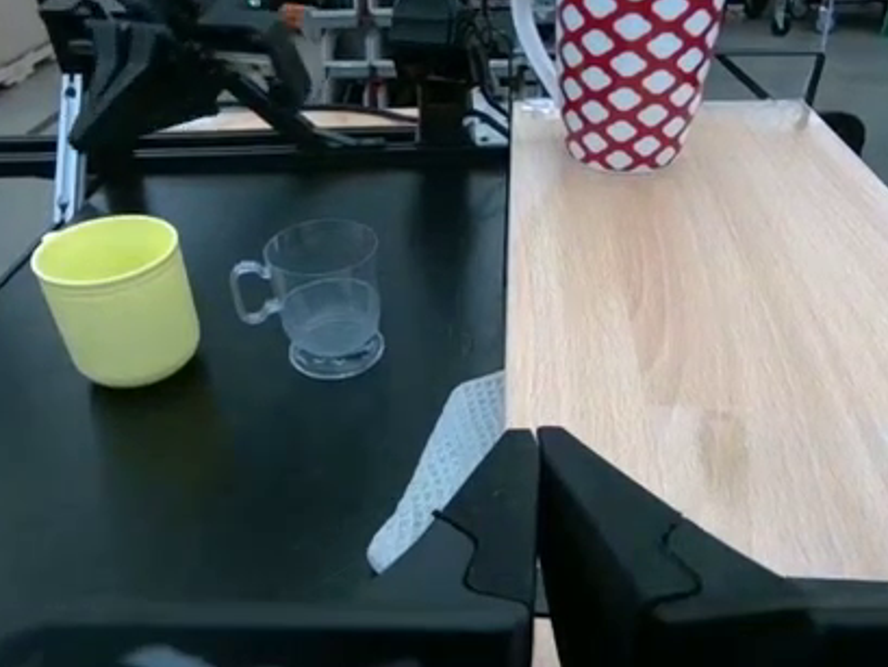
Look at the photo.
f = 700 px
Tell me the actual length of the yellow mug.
11.5 cm.
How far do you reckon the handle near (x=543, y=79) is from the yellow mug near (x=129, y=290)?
27.7 cm.
